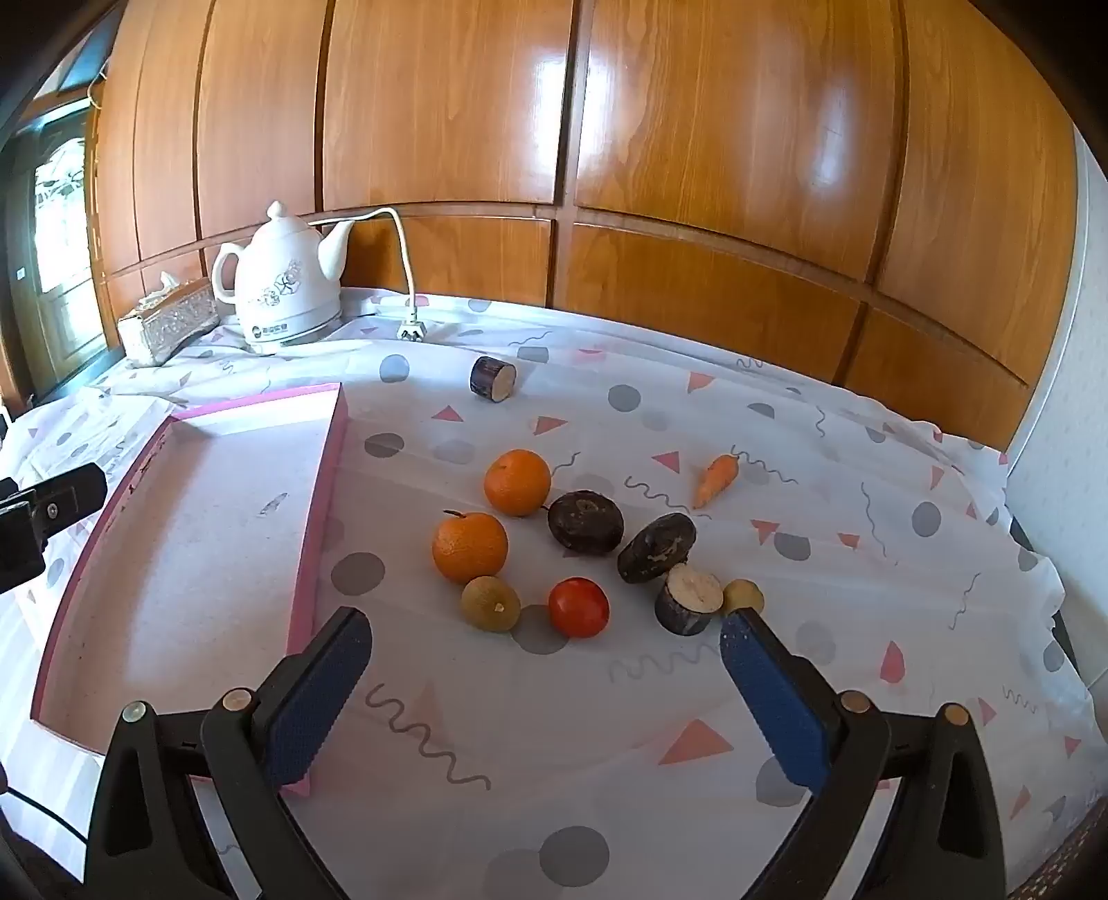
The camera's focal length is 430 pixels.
Suppose the lens faces north horizontally: is the carrot more to the east or west of the image centre? -> East.
If you read the image row by row starting at the bottom edge, which of the red tomato at 579,604 or the white electric kettle comes up first? -> The red tomato.
A person stands across from the camera looking straight at it. To that person, is the white electric kettle on the right or left side of the red tomato at 579,604? -> Right.
Does the white electric kettle fall short of being as close to the camera as the red tomato at 579,604? -> Yes.
After a quarter turn clockwise of the image, which of the white electric kettle or the red tomato at 579,604 lies closer to the right edge? -> The white electric kettle.
If I put my fingers on the left side of the carrot, from the camera's view, are they between the carrot and the white electric kettle? -> Yes.
